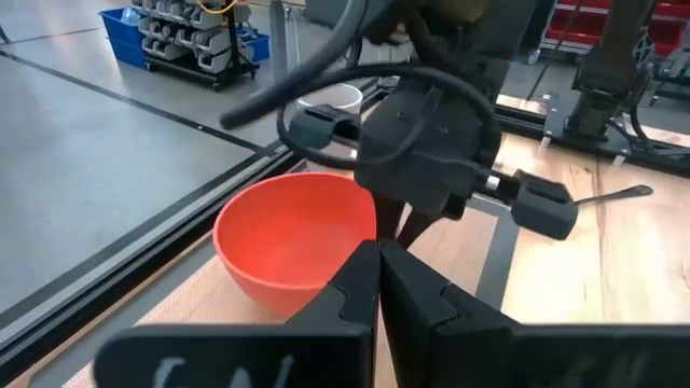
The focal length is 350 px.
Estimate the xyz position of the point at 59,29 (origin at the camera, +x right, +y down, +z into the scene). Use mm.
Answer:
(-3130, -1821, 3754)

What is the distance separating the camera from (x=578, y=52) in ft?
11.358

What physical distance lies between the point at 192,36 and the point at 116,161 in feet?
4.220

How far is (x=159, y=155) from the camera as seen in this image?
6.769 ft

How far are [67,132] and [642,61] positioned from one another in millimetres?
2837

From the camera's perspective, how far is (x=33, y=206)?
1654 millimetres

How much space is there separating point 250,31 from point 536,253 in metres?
3.334

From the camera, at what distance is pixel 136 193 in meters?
1.774

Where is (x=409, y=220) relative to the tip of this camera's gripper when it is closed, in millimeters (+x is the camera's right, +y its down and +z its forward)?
(32, -3, 129)

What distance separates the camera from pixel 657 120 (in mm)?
2729

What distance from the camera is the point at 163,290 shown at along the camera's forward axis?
1.059 feet

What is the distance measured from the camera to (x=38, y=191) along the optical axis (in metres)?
1.743

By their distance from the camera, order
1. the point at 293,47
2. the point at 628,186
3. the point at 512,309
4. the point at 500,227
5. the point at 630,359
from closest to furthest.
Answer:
the point at 630,359, the point at 512,309, the point at 500,227, the point at 628,186, the point at 293,47

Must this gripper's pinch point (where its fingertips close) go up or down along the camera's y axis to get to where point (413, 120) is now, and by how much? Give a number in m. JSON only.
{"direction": "up", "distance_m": 0.059}

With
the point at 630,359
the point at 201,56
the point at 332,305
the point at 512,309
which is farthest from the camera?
the point at 201,56

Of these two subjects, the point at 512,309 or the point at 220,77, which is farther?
the point at 220,77

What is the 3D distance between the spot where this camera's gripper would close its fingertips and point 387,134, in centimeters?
8.3

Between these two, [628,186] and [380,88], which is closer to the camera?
[628,186]

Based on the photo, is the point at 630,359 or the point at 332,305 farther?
the point at 332,305

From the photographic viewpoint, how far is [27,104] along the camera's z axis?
251.7 centimetres

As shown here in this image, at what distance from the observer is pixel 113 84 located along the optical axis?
287.2 cm

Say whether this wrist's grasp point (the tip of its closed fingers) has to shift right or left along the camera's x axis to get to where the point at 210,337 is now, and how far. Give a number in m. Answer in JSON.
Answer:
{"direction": "left", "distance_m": 0.023}

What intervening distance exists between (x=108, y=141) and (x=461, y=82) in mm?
2533

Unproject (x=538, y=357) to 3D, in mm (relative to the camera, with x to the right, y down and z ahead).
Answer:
(19, 16, 34)

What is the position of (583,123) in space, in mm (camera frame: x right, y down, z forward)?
(374, -117, 549)

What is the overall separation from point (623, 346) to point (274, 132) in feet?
7.937

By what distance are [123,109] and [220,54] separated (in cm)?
83.8
